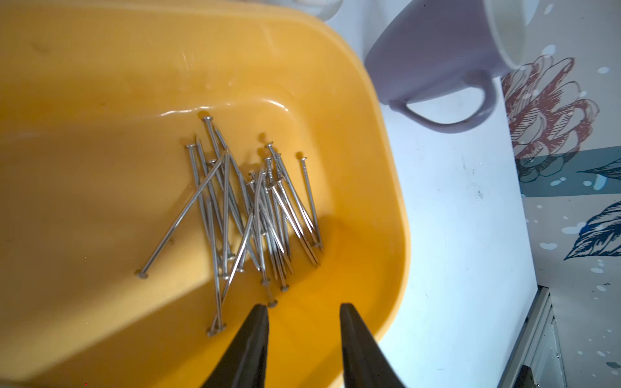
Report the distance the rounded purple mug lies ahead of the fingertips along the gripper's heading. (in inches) 4.6 inches.
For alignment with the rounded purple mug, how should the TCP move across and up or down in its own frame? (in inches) Right 4.0 inches, up 4.1 inches.
